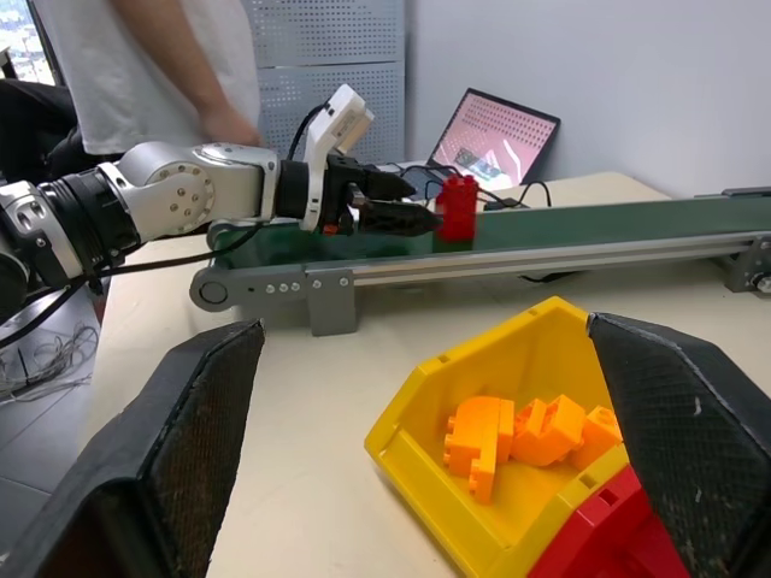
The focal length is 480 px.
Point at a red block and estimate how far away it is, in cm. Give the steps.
Location: (455, 201)
Opposite edges: (453, 240), (459, 177)
Size in pixels = sqrt((459 - 453)^2 + (240 - 177)^2) = 63 px
Physical size: about 6.2 cm
Distance = focal length * physical size / size in pixels = 480 * 6.2 / 63 = 47.2 cm
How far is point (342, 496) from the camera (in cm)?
31.3
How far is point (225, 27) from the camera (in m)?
0.803
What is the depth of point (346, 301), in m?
0.439
